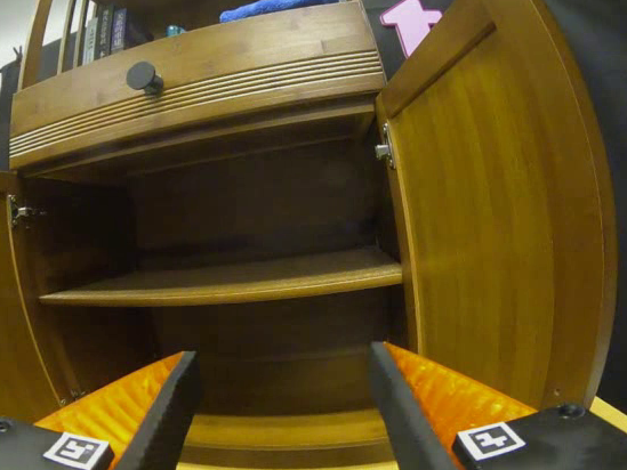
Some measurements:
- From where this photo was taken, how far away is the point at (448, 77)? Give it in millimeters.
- Roughly 224mm.
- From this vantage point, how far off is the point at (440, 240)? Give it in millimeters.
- Looks like 316mm.
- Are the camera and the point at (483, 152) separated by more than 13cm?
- Yes.
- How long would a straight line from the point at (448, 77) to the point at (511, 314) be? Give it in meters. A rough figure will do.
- 0.19m
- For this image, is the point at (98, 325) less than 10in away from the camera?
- No.
